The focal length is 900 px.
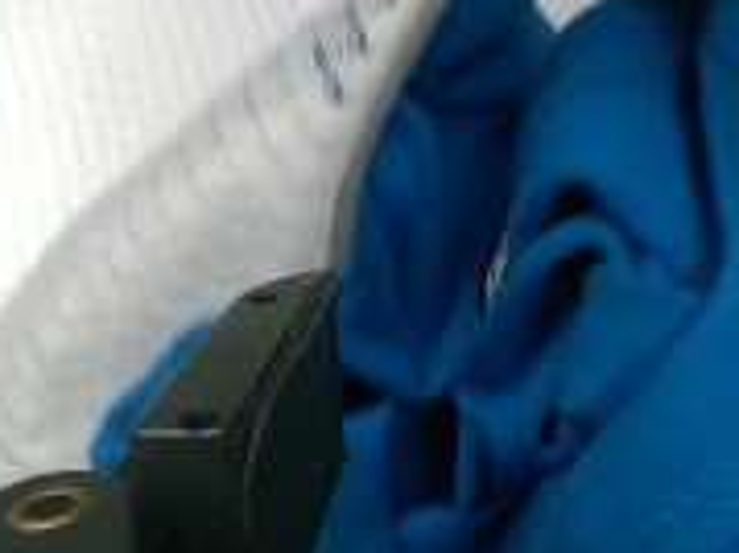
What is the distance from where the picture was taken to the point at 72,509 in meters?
0.064

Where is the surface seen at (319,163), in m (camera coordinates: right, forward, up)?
(-0.007, 0.134, 0.017)

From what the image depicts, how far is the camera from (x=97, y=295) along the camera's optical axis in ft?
0.486

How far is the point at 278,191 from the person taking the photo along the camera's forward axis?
137 millimetres

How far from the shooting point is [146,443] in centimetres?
6.7

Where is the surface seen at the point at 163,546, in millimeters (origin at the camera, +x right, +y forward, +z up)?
(-14, 65, -19)

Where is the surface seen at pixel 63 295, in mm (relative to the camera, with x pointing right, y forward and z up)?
(-48, 152, -3)

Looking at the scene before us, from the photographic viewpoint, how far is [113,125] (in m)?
0.240

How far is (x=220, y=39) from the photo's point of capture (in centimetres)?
24.8

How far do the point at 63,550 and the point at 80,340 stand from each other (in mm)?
95

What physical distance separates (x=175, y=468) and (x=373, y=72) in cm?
7.0

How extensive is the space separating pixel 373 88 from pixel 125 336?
0.187 ft

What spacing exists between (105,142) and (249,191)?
0.113 m

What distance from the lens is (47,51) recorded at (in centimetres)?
25.4

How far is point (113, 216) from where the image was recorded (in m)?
0.146

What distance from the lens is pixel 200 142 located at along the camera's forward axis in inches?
5.53
